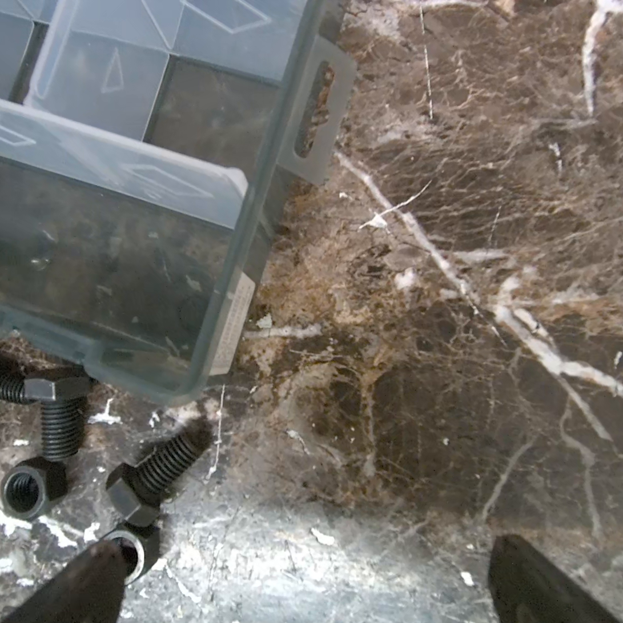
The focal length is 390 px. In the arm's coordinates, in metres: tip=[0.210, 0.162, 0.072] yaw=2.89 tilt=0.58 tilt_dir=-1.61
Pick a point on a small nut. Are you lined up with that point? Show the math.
Small nut: at (135, 549)
Going straight down, the gripper lands at: (326, 487)
Error right in the picture ≈ -0.079 m
Error up in the picture ≈ -0.025 m
Picture right, in the arm's axes = (cos(yaw), sin(yaw)) = (cos(2.89), sin(2.89)) = (-0.969, 0.249)
Picture up, in the arm's axes = (-sin(yaw), cos(yaw)) = (-0.249, -0.969)
Move = error right × picture right + error up × picture up = -0.079 × (-0.969, 0.249) + (-0.025) × (-0.249, -0.969) = (0.083, 0.005) m
Target = tip + move = (0.210, 0.162) + (0.083, 0.005) = (0.293, 0.167) m
Length of the move = √(0.083² + 0.005²) = 0.083 m
Lined up (within 0.02 m)? 0.083 ≥ 0.02, so no
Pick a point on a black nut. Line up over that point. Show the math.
Black nut: at (33, 481)
Going straight down, the gripper lands at: (326, 487)
Error right in the picture ≈ -0.129 m
Error up in the picture ≈ -0.001 m
Picture right, in the arm's axes = (cos(yaw), sin(yaw)) = (cos(2.89), sin(2.89)) = (-0.969, 0.249)
Picture up, in the arm's axes = (-sin(yaw), cos(yaw)) = (-0.249, -0.969)
Move = error right × picture right + error up × picture up = -0.129 × (-0.969, 0.249) + (-0.001) × (-0.249, -0.969) = (0.125, -0.031) m
Target = tip + move = (0.210, 0.162) + (0.125, -0.031) = (0.335, 0.131) m
Length of the move = √(0.125² + (-0.031)²) = 0.129 m
Already lined up (within 0.02 m)? 0.129 ≥ 0.02, so no
